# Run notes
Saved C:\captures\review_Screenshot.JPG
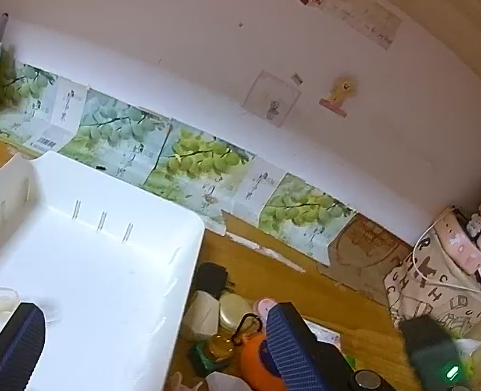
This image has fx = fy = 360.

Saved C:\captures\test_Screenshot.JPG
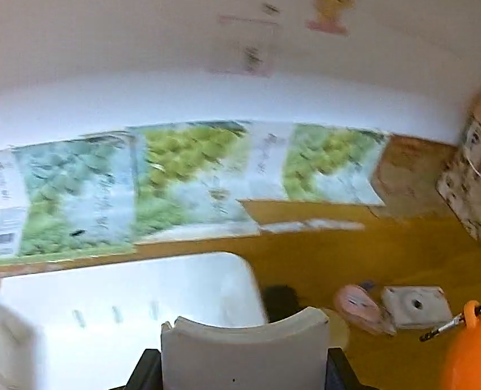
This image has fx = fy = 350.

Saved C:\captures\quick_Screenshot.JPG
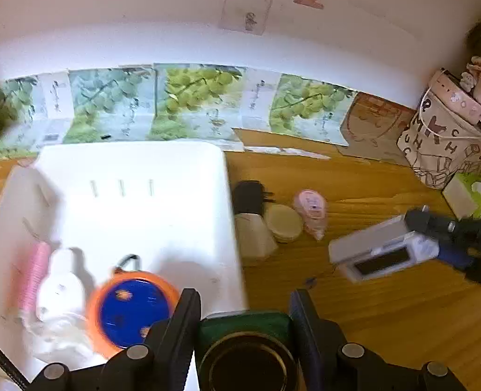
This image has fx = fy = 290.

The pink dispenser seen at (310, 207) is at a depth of 14.8 inches.
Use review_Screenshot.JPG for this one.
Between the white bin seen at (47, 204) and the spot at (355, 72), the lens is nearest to the white bin seen at (47, 204).
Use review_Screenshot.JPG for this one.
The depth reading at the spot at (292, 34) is 19.4 inches.
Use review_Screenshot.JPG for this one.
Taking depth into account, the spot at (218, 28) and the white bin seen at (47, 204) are 13.9 inches apart.
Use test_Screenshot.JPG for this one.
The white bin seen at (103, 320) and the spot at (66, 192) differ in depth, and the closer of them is the white bin seen at (103, 320).
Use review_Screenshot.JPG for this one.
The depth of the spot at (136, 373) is 12.6 inches.
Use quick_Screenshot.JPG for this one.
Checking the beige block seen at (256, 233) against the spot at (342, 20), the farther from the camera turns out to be the spot at (342, 20).
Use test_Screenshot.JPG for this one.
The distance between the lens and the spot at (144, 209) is 17.2 inches.
